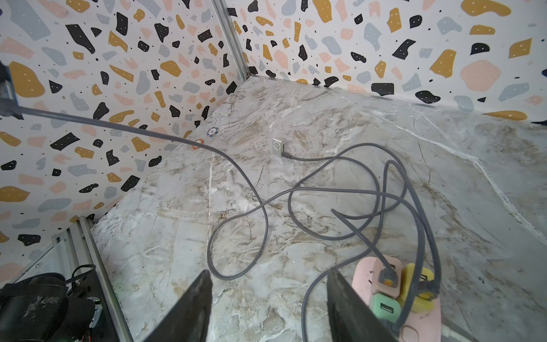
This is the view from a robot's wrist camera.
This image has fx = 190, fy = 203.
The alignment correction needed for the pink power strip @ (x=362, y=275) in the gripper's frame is 13.0cm to the right and 15.7cm down.
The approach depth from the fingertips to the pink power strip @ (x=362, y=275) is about 11.8cm.
